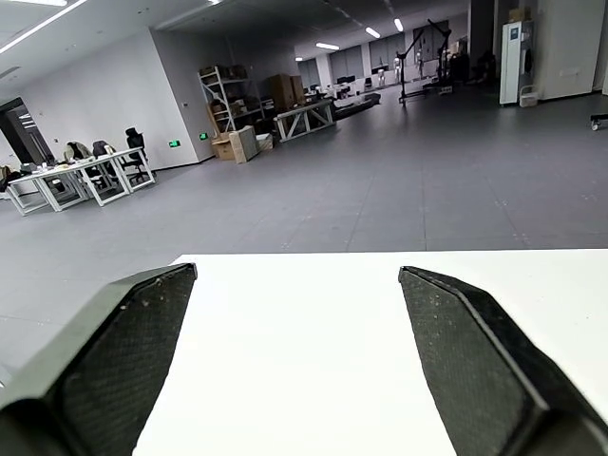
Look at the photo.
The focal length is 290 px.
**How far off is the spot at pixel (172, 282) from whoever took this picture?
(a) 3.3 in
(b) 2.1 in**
a

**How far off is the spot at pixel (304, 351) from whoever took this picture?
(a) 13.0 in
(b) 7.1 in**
a

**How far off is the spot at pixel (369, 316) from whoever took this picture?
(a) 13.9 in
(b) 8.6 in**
a

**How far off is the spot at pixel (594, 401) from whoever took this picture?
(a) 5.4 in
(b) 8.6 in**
b

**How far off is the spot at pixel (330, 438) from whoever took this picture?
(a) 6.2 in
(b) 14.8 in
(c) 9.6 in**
c

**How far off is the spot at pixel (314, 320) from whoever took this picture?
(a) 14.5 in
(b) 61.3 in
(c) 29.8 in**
a

